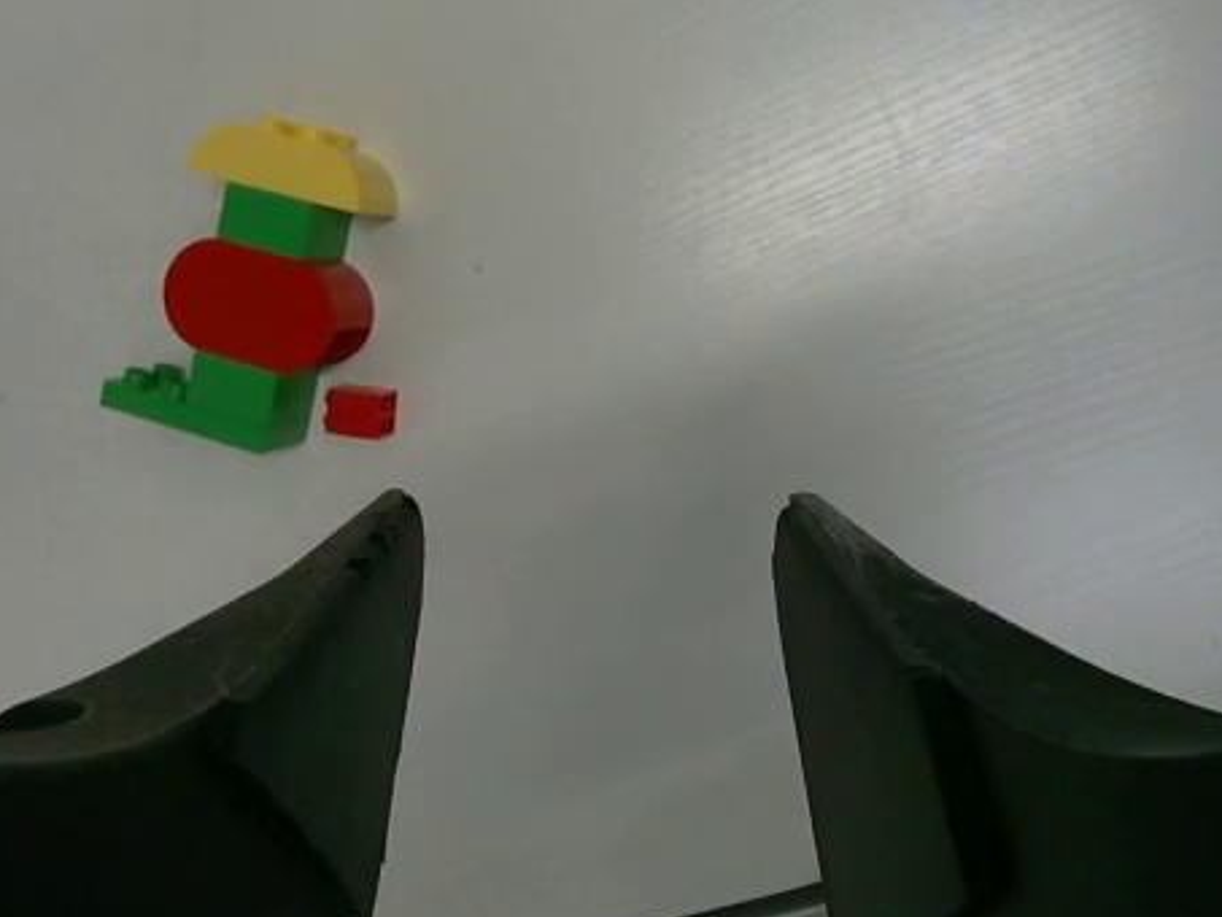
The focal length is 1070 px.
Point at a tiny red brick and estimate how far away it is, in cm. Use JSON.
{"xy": [360, 411], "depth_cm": 35.4}
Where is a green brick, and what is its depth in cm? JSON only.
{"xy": [257, 219], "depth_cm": 33.7}
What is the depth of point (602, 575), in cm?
35.7
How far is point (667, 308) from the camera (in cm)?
34.5
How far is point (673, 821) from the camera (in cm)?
36.0
